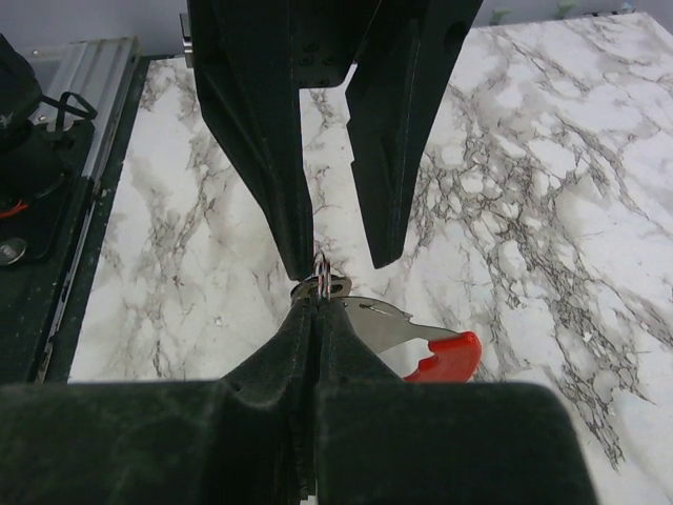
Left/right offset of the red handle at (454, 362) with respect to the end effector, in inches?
2.3in to the right to line up with the red handle at (454, 362).
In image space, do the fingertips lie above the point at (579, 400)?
Yes.
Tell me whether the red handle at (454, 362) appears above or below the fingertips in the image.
The red handle at (454, 362) appears below the fingertips in the image.
